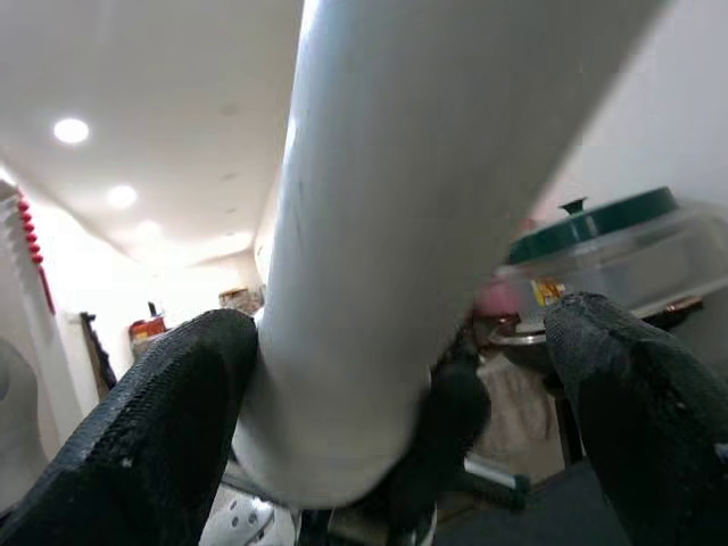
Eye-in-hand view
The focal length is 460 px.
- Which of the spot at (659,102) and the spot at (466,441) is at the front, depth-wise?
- The spot at (466,441)
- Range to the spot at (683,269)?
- 85.5 cm
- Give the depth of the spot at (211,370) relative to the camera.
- 7.6 cm
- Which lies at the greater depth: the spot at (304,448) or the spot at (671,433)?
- The spot at (304,448)
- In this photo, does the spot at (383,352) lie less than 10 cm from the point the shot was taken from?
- Yes
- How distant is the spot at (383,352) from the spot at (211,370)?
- 2.9 cm
